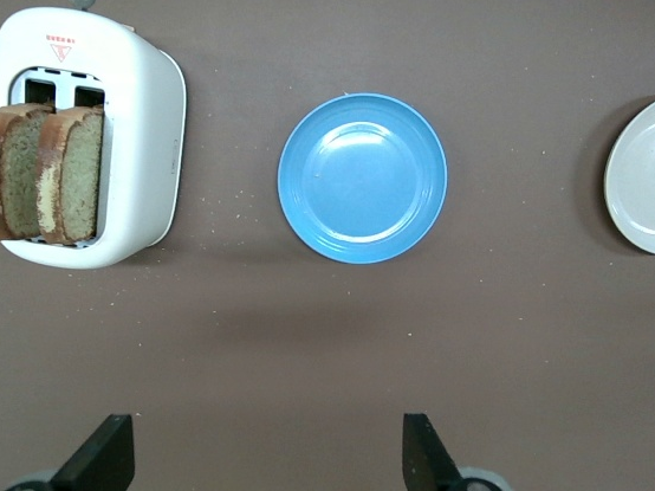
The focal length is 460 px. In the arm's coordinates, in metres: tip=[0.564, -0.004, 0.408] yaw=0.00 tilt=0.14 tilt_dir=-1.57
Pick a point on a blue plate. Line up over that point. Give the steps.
Blue plate: pixel (363, 165)
Where the gripper would land: (289, 225)
Error right in the image: about 0.089 m
Error up in the image: about 0.073 m
Image right, in the arm's axes = (cos(yaw), sin(yaw)) = (cos(0.00), sin(0.00)) = (1.000, 0.000)
Image up, in the arm's axes = (-sin(yaw), cos(yaw)) = (0.000, 1.000)
Move = error right * image right + error up * image up = 0.089 * (1.000, 0.000) + 0.073 * (0.000, 1.000) = (0.089, 0.073) m
Target = tip + move = (0.564, -0.004) + (0.089, 0.073) = (0.653, 0.069) m
Distance to move = sqrt(0.089^2 + 0.073^2) = 0.115 m
Lined up already (within 0.02 m)? 0.115 >= 0.02, so no
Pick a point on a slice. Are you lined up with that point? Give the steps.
Slice: pixel (72, 133)
Where the gripper would land: (289, 225)
Error right in the image: about -0.153 m
Error up in the image: about 0.109 m
Image right, in the arm's axes = (cos(yaw), sin(yaw)) = (cos(0.00), sin(0.00)) = (1.000, 0.000)
Image up, in the arm's axes = (-sin(yaw), cos(yaw)) = (0.000, 1.000)
Move = error right * image right + error up * image up = -0.153 * (1.000, 0.000) + 0.109 * (0.000, 1.000) = (-0.153, 0.109) m
Target = tip + move = (0.564, -0.004) + (-0.153, 0.109) = (0.411, 0.105) m
Distance to move = sqrt((-0.153)^2 + 0.109^2) = 0.188 m
Lined up (within 0.02 m)? 0.188 >= 0.02, so no
